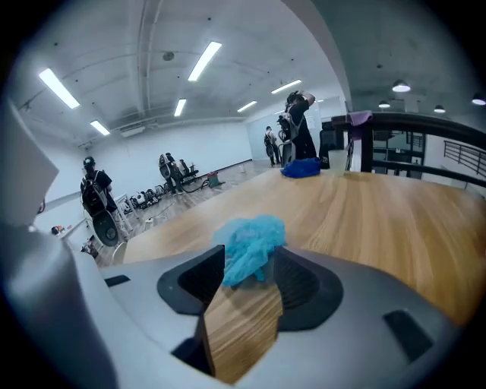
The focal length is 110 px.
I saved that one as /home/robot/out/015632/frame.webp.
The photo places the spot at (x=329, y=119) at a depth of 3.54 meters.
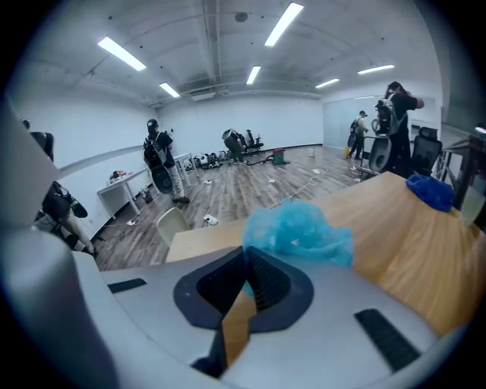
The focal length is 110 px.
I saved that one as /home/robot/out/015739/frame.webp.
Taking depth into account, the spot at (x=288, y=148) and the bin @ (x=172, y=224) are 5.89 meters apart.
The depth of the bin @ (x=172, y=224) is 0.57 meters.
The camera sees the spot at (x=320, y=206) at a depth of 0.24 meters.
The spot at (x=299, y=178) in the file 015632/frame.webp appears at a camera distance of 0.47 meters.
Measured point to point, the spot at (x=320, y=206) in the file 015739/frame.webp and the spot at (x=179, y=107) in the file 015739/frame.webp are 6.14 meters apart.
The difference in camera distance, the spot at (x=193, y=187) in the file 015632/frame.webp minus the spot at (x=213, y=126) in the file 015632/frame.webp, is -1.41 meters.
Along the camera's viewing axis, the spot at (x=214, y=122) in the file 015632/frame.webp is 5.46 meters out.
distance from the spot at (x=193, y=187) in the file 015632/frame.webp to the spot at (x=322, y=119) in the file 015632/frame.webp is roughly 5.82 meters
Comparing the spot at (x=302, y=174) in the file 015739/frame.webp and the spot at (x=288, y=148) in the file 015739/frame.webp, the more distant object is the spot at (x=288, y=148) in the file 015739/frame.webp.
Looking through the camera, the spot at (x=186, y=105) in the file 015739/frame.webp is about 3.98 meters away.
